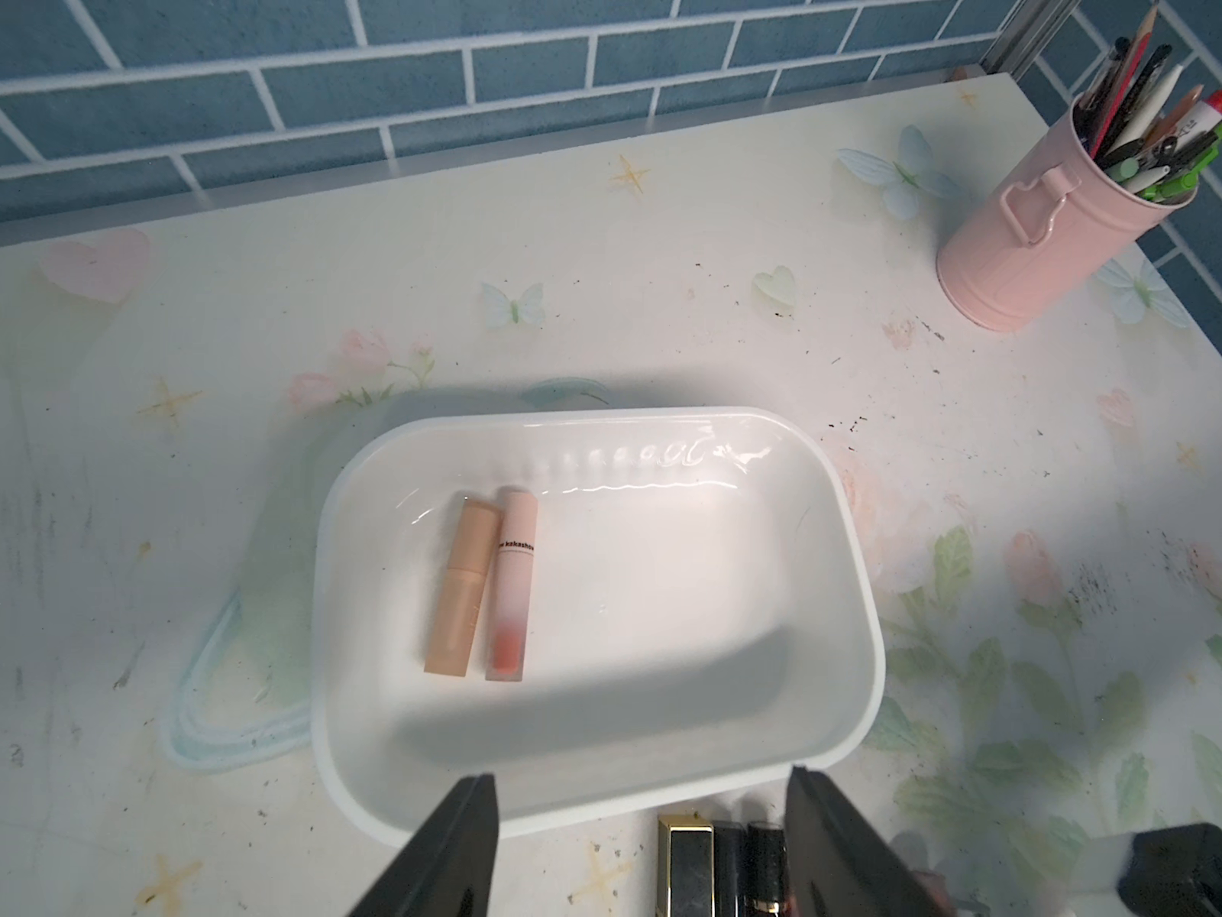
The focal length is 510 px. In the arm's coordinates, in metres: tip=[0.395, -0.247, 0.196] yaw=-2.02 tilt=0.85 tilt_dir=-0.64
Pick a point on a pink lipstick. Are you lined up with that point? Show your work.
Pink lipstick: at (513, 588)
Spot straight below the gripper: (565, 729)
Error right in the image ≈ -0.030 m
Error up in the image ≈ 0.063 m
Image right, in the arm's axes = (cos(yaw), sin(yaw)) = (cos(-2.02), sin(-2.02)) = (-0.434, -0.901)
Image up, in the arm's axes = (-sin(yaw), cos(yaw)) = (0.901, -0.434)
Move = error right · image right + error up · image up = -0.030 · (-0.434, -0.901) + 0.063 · (0.901, -0.434) = (0.070, 0.000) m
Target = tip + move = (0.395, -0.247) + (0.070, 0.000) = (0.465, -0.247) m
Length of the move = √(0.070² + 0.000²) = 0.070 m
Lined up (within 0.02 m)? 0.070 ≥ 0.02, so no
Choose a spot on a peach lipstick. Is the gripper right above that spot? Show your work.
Peach lipstick: at (461, 588)
Spot straight below the gripper: (565, 729)
Error right in the image ≈ -0.055 m
Error up in the image ≈ 0.062 m
Image right, in the arm's axes = (cos(yaw), sin(yaw)) = (cos(-2.02), sin(-2.02)) = (-0.434, -0.901)
Image up, in the arm's axes = (-sin(yaw), cos(yaw)) = (0.901, -0.434)
Move = error right · image right + error up · image up = -0.055 · (-0.434, -0.901) + 0.062 · (0.901, -0.434) = (0.080, 0.023) m
Target = tip + move = (0.395, -0.247) + (0.080, 0.023) = (0.475, -0.224) m
Length of the move = √(0.080² + 0.023²) = 0.083 m
Lined up (within 0.02 m)? 0.083 ≥ 0.02, so no
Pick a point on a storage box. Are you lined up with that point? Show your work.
Storage box: at (677, 588)
Spot straight below the gripper: (565, 729)
Error right in the image ≈ 0.060 m
Error up in the image ≈ 0.068 m
Image right, in the arm's axes = (cos(yaw), sin(yaw)) = (cos(-2.02), sin(-2.02)) = (-0.434, -0.901)
Image up, in the arm's axes = (-sin(yaw), cos(yaw)) = (0.901, -0.434)
Move = error right · image right + error up · image up = 0.060 · (-0.434, -0.901) + 0.068 · (0.901, -0.434) = (0.035, -0.084) m
Target = tip + move = (0.395, -0.247) + (0.035, -0.084) = (0.430, -0.331) m
Length of the move = √(0.035² + (-0.084)²) = 0.091 m
Lined up (within 0.02 m)? 0.091 ≥ 0.02, so no
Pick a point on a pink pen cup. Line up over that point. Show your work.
Pink pen cup: at (1033, 231)
Spot straight below the gripper: (565, 729)
Error right in the image ≈ 0.296 m
Error up in the image ≈ 0.288 m
Image right, in the arm's axes = (cos(yaw), sin(yaw)) = (cos(-2.02), sin(-2.02)) = (-0.434, -0.901)
Image up, in the arm's axes = (-sin(yaw), cos(yaw)) = (0.901, -0.434)
Move = error right · image right + error up · image up = 0.296 · (-0.434, -0.901) + 0.288 · (0.901, -0.434) = (0.131, -0.392) m
Target = tip + move = (0.395, -0.247) + (0.131, -0.392) = (0.526, -0.639) m
Length of the move = √(0.131² + (-0.392)²) = 0.413 m
Lined up already (within 0.02 m)? 0.413 ≥ 0.02, so no
